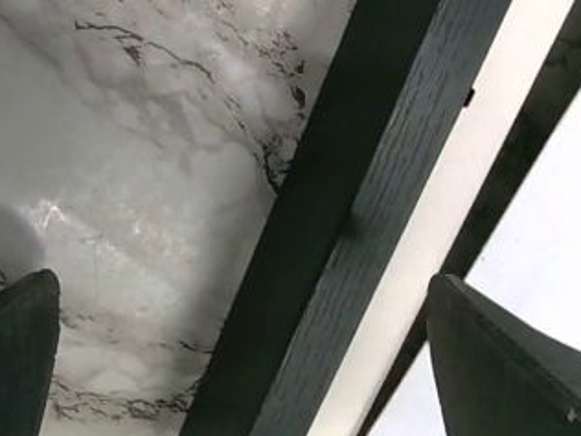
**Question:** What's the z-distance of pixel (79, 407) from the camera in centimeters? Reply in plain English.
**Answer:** 17.6 centimetres, roughly.

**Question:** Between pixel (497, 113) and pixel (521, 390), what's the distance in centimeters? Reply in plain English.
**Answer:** They're about 11.1 centimetres apart.

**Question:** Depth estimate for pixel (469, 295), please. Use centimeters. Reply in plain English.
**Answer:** Maybe 12.8 centimetres.

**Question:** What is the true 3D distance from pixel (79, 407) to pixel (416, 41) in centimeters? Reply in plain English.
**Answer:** approx 11.6 centimetres

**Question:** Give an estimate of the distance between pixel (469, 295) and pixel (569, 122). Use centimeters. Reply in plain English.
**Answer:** Looks like 9.0 centimetres.

